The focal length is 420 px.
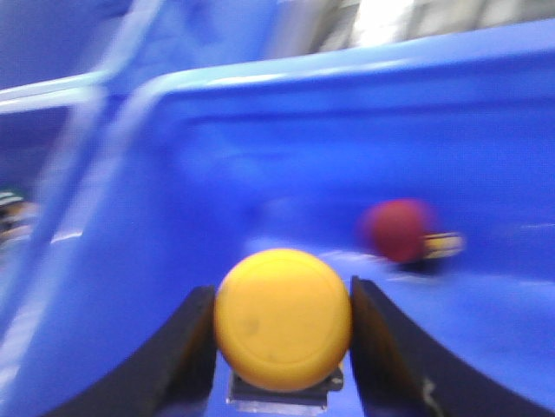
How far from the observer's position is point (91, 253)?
238 millimetres

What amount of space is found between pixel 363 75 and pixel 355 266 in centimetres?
16.0

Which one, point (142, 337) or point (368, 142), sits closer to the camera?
point (368, 142)

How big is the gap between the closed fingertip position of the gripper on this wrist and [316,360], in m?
0.01

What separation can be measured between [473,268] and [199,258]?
184 mm

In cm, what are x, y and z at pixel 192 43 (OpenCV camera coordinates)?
(-7.6, -13.4, 37.0)

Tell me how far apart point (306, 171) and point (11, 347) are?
0.20m

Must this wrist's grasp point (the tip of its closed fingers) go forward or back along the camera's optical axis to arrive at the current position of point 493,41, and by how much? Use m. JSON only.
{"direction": "forward", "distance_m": 0.031}

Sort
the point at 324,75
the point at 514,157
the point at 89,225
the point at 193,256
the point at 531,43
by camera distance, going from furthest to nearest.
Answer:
the point at 193,256
the point at 89,225
the point at 514,157
the point at 324,75
the point at 531,43

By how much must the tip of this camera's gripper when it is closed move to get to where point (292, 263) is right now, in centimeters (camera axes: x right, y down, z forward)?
(0.3, -1.3, 0.5)

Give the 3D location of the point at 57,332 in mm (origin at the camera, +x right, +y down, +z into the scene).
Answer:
(-117, 69, 224)

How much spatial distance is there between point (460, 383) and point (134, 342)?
23.9 cm

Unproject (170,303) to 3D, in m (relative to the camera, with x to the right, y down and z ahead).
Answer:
(-0.075, 0.071, 0.290)

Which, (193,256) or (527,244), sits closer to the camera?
(527,244)

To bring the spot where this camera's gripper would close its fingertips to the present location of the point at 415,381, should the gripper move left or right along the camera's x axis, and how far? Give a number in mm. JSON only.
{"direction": "right", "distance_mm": 21}

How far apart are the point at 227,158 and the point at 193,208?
0.141ft

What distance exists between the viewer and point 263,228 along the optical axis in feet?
1.17

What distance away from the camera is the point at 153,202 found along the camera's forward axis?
0.890 ft

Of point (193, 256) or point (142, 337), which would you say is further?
point (193, 256)

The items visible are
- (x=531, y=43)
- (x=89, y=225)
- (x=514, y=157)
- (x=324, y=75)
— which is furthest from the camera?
(x=89, y=225)

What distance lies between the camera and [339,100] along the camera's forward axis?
0.663 feet

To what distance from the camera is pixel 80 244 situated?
232 mm

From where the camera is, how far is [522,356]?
0.24m

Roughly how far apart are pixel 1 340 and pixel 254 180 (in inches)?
7.45

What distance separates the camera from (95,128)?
0.30 m

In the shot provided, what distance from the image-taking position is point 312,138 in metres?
0.25

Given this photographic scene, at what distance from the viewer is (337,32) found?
1.376 feet
